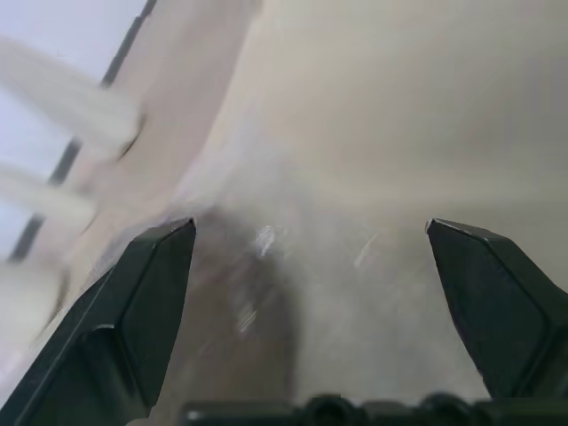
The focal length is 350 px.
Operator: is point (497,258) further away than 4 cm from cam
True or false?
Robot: true
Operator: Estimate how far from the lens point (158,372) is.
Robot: 7.3 cm
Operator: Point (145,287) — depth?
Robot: 6.8 cm
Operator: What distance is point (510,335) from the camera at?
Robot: 6.7 cm
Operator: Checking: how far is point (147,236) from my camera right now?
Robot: 8.1 cm
